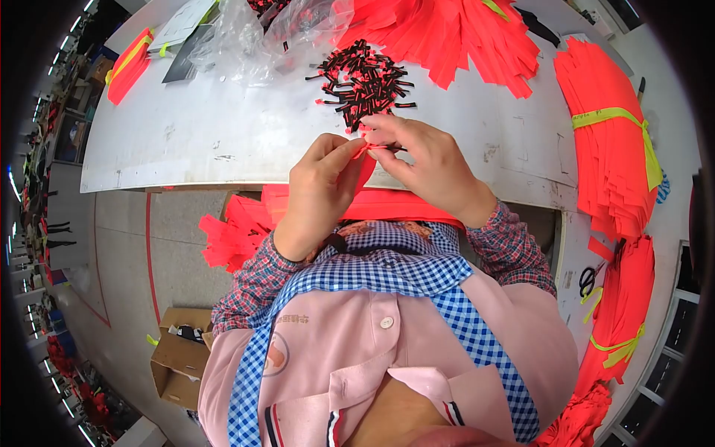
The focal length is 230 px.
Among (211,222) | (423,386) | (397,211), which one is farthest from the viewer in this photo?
(211,222)

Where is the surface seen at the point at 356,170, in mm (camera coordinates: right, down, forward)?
(-2, -62, 250)

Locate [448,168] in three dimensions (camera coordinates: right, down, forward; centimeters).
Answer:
(8.2, -5.2, 19.2)

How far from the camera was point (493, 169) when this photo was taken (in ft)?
1.526

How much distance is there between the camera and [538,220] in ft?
3.332

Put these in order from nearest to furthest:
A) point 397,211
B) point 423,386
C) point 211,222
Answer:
point 423,386, point 397,211, point 211,222

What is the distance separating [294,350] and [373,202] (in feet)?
1.197

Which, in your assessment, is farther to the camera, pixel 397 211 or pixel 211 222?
pixel 211 222

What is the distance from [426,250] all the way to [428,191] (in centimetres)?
18.7

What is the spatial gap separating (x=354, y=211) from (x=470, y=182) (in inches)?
12.25

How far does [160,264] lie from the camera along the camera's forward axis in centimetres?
118.9

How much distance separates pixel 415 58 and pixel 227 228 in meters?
1.030

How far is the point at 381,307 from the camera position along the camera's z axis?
0.203m

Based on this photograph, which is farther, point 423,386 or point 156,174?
point 156,174

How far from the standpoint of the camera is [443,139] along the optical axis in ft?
0.608

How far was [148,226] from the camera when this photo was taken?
122.5 centimetres

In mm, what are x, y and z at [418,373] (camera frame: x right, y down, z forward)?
(38, 92, 118)

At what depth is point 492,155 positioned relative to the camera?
46.4 cm

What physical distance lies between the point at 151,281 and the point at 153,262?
0.727 ft

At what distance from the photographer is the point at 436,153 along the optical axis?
0.604 feet

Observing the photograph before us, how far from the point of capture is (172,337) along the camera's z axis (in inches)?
33.21

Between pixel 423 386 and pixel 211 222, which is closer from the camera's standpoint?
pixel 423 386

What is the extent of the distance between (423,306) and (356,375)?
9.5 cm
